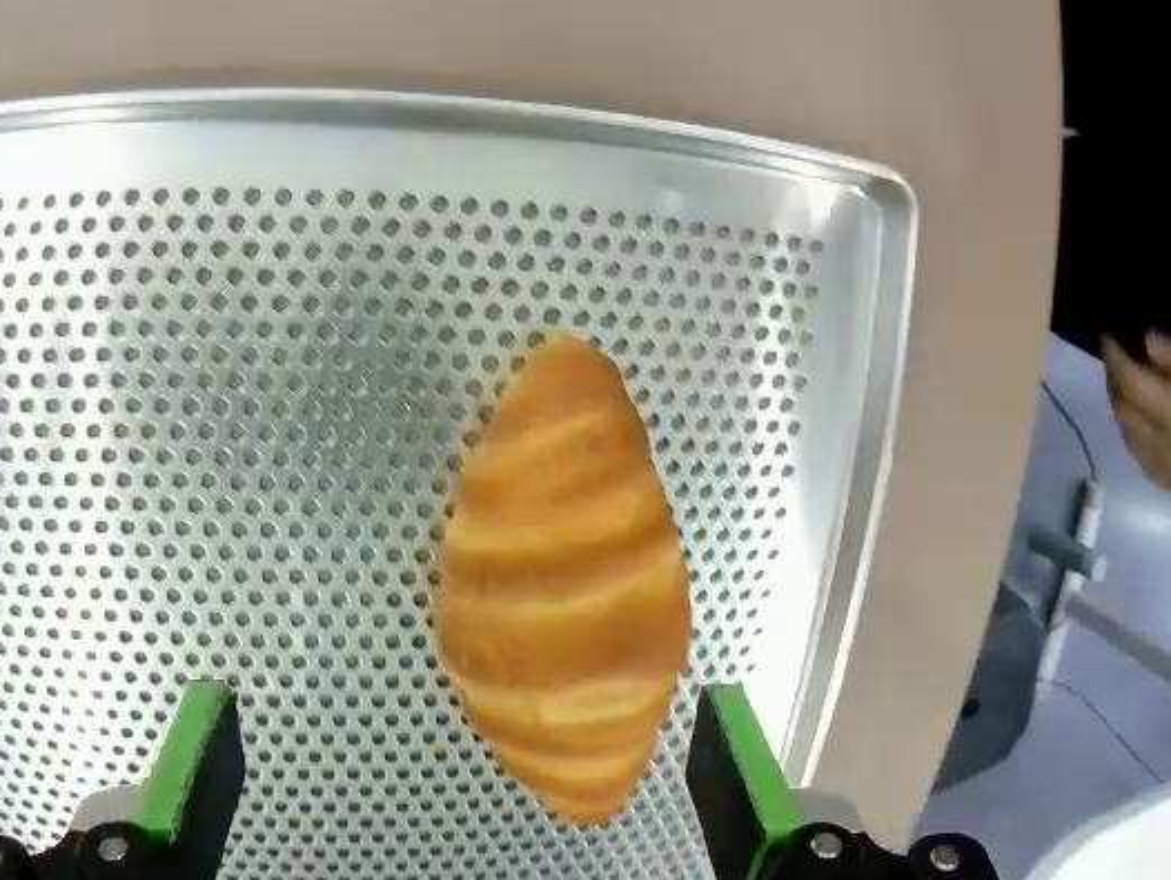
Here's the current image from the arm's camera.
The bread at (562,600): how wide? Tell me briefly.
The bread at (562,600): about 2.5 inches.

